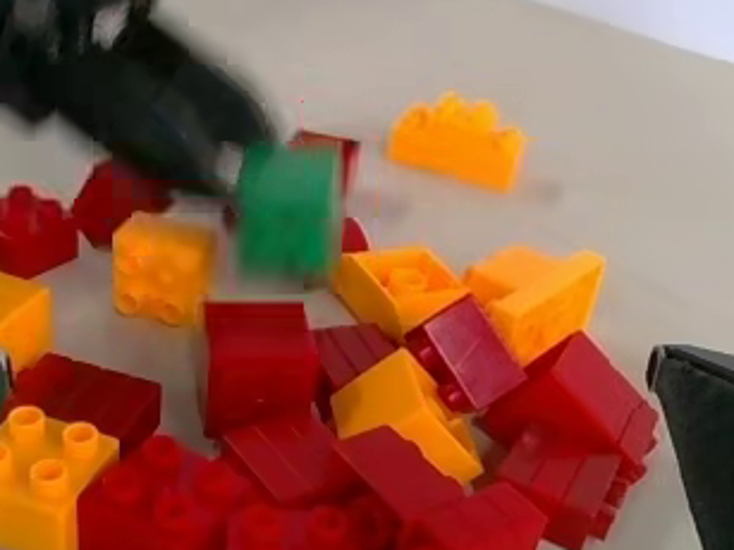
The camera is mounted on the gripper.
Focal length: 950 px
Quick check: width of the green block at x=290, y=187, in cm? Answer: Approximately 3.2cm.
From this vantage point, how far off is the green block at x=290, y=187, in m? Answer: 0.294m.
